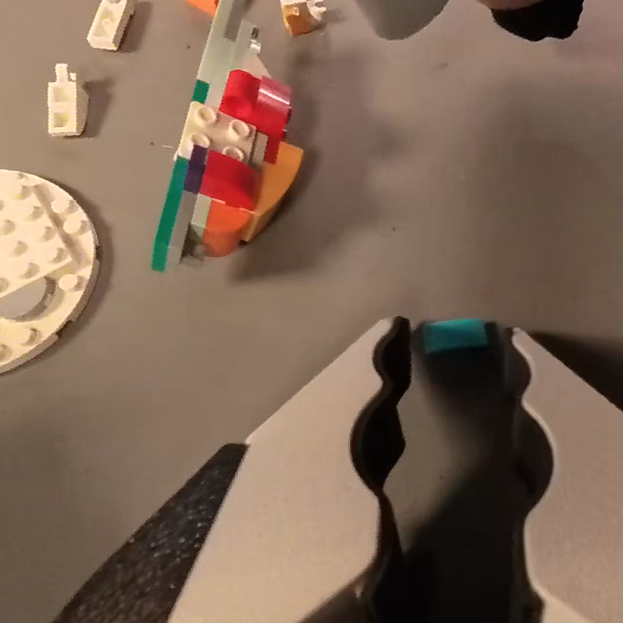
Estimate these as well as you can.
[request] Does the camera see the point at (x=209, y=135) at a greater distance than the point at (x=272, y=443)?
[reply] yes
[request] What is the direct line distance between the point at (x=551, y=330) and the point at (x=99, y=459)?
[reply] 0.12m
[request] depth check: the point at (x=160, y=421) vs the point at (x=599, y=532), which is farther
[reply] the point at (x=160, y=421)
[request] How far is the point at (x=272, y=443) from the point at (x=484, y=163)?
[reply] 0.12m
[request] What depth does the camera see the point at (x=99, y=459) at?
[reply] 0.16m
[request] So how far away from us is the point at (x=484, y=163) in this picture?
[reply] 0.17m
